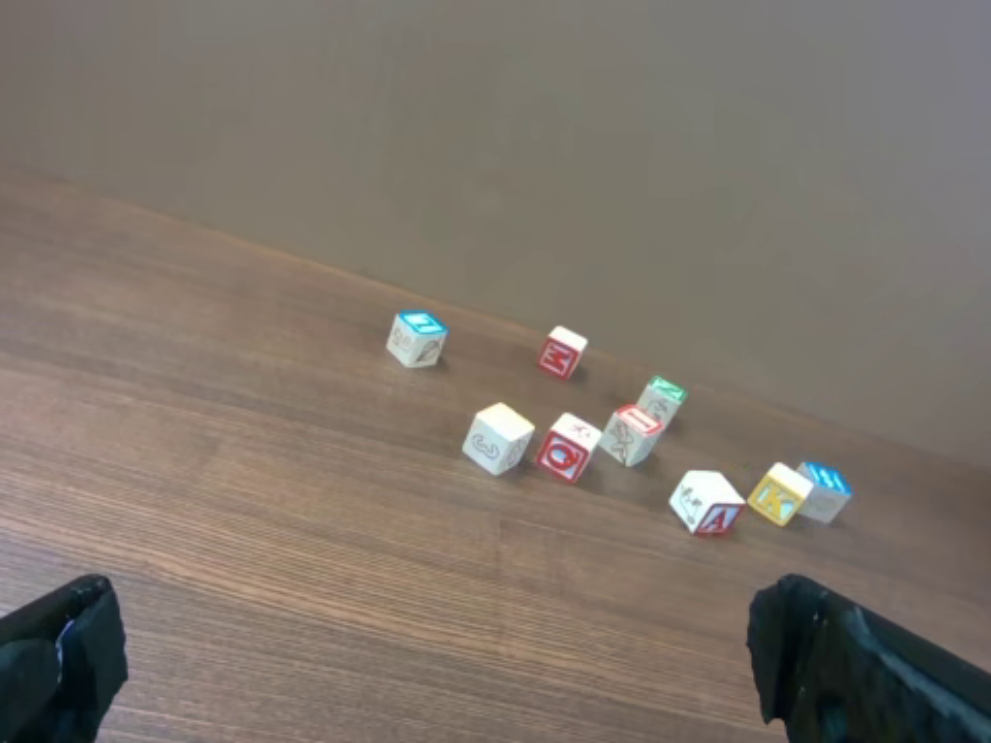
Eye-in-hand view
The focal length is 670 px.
Along the tool's pointing axis, how far past the tip is the shell-and-W cube seen at <416, 341> in centimetres?
Answer: ~38.6 centimeters.
I need to line up with the shell-and-W cube seen at <416, 341>. How far sideways in centimetres?
Answer: Left: 2.7 centimeters.
